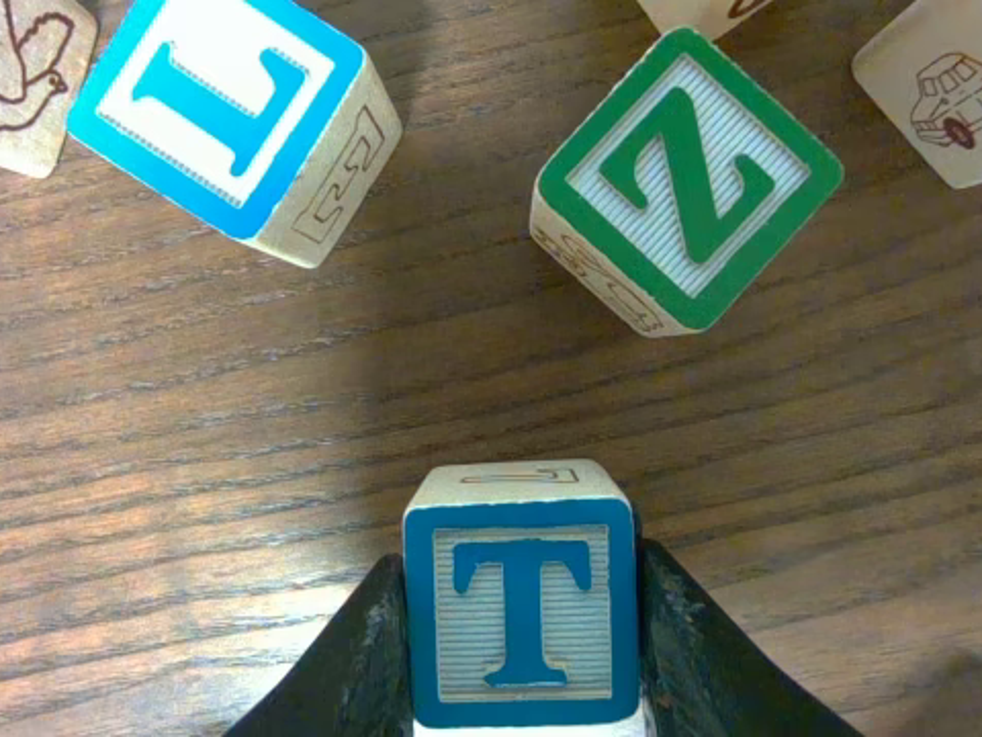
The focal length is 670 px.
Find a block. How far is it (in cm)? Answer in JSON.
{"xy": [688, 177], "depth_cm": 8.5}
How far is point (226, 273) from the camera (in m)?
0.115
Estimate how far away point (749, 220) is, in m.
0.085
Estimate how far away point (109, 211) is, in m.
0.115
